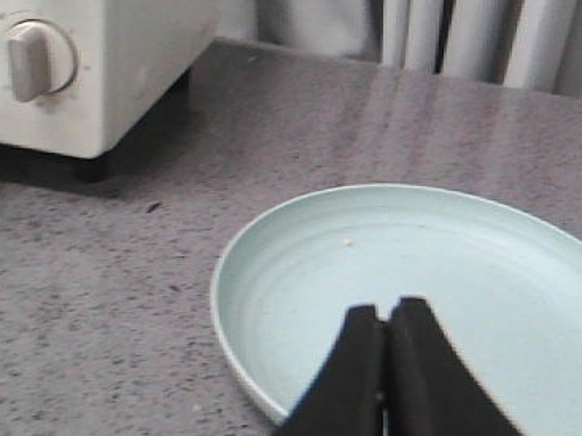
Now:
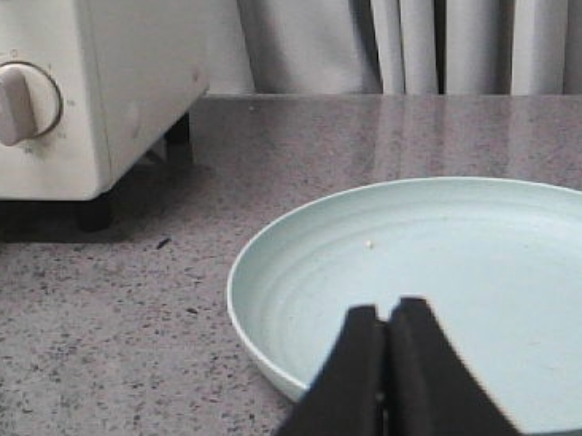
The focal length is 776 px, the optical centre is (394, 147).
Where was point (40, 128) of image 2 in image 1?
[53, 86]
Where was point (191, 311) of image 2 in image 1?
[174, 288]
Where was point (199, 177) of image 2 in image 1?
[194, 135]
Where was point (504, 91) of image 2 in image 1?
[498, 81]
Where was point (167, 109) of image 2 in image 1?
[173, 67]
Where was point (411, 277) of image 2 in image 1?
[383, 281]
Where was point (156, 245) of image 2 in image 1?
[147, 209]
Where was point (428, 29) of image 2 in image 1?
[436, 7]
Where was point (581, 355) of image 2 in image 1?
[522, 394]
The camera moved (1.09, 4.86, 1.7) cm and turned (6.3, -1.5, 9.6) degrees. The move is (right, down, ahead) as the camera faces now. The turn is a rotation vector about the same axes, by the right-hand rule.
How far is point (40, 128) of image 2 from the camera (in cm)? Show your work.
Match in image 1: (53, 86)
Lens distortion: small
With the camera's turn undone = (53, 86) rotated by (-6.3, 1.5, -9.6) degrees = (78, 227)
Shift in y = 227 - 128 = 99 px
Pixels from centre = 227 - 147 = 80 px
Depth = (focal length * move down - pixels from centre * move ahead) / shift = (776 * 4.86 - 80 * 1.7) / 99 = (3771.36 - 136) / 99 = 3635.36 / 99 = 36.7 cm
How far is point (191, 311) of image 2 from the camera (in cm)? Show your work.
Match in image 1: (174, 288)
Lens distortion: small
With the camera's turn undone = (174, 288) rotated by (-6.3, 1.5, -9.6) degrees = (224, 411)
Shift in y = 411 - 311 = 100 px
Pixels from centre = 411 - 147 = 264 px
Depth = (focal length * move down - pixels from centre * move ahead) / shift = (776 * 4.86 - 264 * 1.7) / 100 = (3771.36 - 448.8) / 100 = 3322.56 / 100 = 33.2 cm
